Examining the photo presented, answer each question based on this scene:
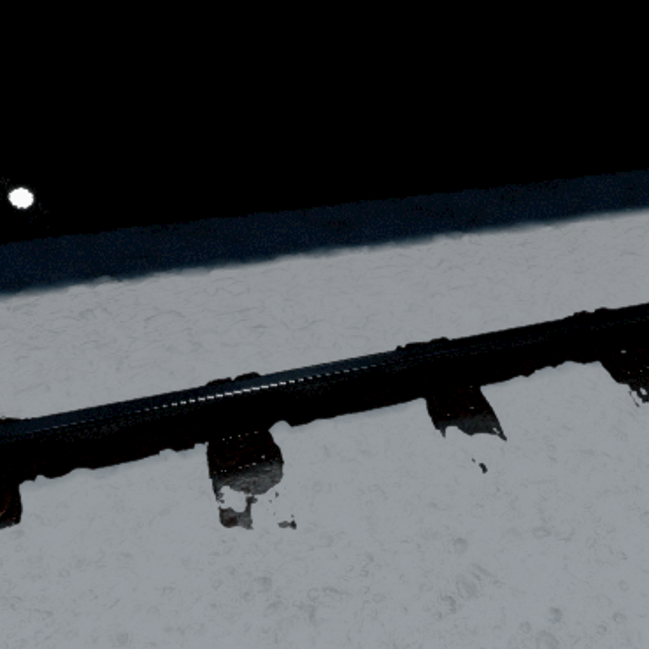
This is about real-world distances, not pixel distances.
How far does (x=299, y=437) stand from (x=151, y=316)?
1030 millimetres

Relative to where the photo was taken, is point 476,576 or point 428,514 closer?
point 476,576

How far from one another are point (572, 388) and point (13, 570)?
209 cm

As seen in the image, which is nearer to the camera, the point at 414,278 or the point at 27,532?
the point at 27,532

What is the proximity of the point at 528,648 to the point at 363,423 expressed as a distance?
0.96 m

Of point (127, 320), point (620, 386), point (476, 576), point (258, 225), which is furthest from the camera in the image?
point (258, 225)

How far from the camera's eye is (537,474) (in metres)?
1.93

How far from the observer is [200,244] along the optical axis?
335cm

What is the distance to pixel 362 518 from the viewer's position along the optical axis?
181 cm

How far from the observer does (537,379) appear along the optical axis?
2.25 meters

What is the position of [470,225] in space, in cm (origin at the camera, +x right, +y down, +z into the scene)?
(92, -60, 348)

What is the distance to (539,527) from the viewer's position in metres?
1.75

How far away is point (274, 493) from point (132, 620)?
1.83 feet

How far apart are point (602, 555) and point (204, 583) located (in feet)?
4.16

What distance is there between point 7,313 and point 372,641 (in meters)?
2.23

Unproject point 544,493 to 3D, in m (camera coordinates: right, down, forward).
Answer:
(0.78, 0.60, 1.86)

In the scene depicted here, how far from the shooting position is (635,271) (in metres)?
2.89

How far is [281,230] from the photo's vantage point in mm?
3427

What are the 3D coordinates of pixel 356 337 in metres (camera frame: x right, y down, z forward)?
(0.15, 0.07, 2.50)

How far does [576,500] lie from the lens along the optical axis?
1.84 m

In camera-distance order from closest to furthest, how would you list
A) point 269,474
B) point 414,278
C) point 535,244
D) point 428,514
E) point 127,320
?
point 428,514 → point 269,474 → point 127,320 → point 414,278 → point 535,244

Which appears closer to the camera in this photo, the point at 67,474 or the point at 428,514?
the point at 428,514

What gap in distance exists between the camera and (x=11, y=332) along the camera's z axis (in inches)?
103
